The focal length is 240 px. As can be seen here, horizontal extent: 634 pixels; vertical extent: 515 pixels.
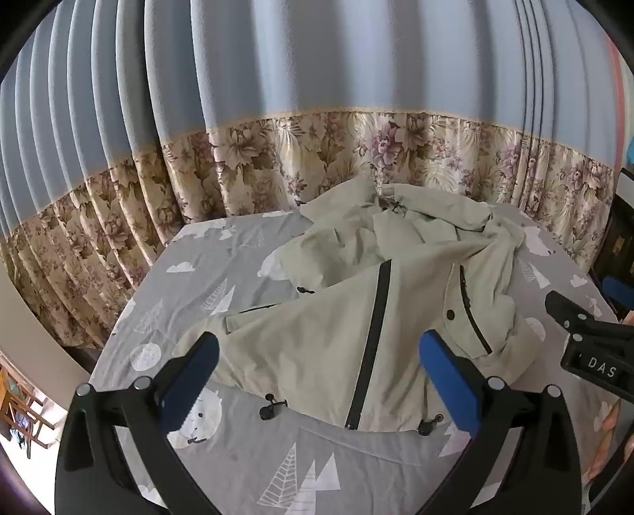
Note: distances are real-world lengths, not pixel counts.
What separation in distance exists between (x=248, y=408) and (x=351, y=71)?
2.362 feet

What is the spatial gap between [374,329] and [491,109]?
0.780 metres

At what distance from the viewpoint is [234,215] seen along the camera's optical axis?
0.640 m

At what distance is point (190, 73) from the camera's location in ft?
1.481

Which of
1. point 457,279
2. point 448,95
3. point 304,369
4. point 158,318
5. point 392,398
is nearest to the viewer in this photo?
point 392,398

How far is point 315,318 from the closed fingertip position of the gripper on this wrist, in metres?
0.116

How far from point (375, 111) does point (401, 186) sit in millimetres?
229

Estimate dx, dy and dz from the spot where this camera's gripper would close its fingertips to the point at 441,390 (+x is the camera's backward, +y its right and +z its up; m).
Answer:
(0.051, 0.051, -0.019)

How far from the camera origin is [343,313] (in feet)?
0.789

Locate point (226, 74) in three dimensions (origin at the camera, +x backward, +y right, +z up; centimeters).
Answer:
(-45.4, -22.7, 46.8)

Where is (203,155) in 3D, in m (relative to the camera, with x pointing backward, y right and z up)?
(-0.614, -0.328, 0.302)

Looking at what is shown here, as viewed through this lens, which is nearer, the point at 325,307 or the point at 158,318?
the point at 325,307

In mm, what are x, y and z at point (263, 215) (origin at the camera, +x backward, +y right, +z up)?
(-601, -134, 111)

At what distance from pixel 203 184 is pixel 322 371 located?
2.075 feet

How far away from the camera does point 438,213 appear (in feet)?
1.480

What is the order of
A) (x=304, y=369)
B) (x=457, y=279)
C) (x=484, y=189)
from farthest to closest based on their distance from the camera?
(x=484, y=189)
(x=457, y=279)
(x=304, y=369)

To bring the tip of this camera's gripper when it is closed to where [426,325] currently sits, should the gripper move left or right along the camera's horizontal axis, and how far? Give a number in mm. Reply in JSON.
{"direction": "right", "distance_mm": 124}

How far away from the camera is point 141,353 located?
10.97 inches

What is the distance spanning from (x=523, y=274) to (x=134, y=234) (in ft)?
3.218

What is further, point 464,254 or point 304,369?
point 464,254

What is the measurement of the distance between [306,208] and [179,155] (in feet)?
1.262

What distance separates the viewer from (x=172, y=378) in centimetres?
6.7

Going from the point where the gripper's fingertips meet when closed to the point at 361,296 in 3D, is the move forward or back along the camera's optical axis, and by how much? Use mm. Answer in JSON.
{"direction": "forward", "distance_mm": 111}

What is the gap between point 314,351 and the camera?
240 mm

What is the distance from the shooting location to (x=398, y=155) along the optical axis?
1.921 ft

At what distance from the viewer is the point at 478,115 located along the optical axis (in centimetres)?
47.6

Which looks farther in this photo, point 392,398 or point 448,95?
point 448,95
